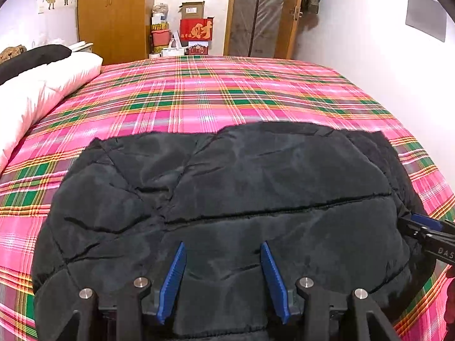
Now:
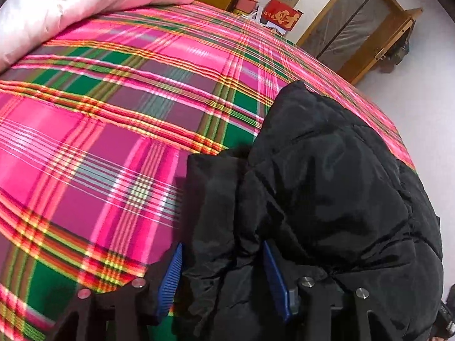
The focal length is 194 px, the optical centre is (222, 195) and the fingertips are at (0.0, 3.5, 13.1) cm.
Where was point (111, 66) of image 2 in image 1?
[40, 177]
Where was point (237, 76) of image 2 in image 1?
[116, 135]
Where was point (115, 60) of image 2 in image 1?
[41, 172]
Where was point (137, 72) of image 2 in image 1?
[52, 175]
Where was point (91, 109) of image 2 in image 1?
[35, 211]
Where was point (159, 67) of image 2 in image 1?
[64, 164]
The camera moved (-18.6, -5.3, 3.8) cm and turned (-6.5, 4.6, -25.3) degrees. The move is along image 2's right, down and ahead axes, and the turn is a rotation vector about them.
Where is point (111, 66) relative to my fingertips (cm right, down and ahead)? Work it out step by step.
Same point in image 1: (40, 177)
Lens distortion: too large to triangulate
Depth ~ 17.6 cm
Right of the camera ~ -14.1 cm
Down from the camera ~ -16.6 cm
Offset = (right, down, depth) - fingertips = (-14.1, -16.6, 17.6) - (0.0, 3.5, 13.1) = (-14.1, -20.1, 4.5) cm
Would the fingertips close on that exact spot? no
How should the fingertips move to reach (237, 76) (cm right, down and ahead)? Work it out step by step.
Same point in image 1: (116, 135)
Lens distortion: too large to triangulate
Depth ~ 26.5 cm
Right of the camera ~ 2.4 cm
Down from the camera ~ -19.0 cm
Offset = (right, down, depth) - fingertips = (2.4, -19.0, 26.5) - (0.0, 3.5, 13.1) = (2.4, -22.5, 13.4) cm
Would the fingertips close on that exact spot? no
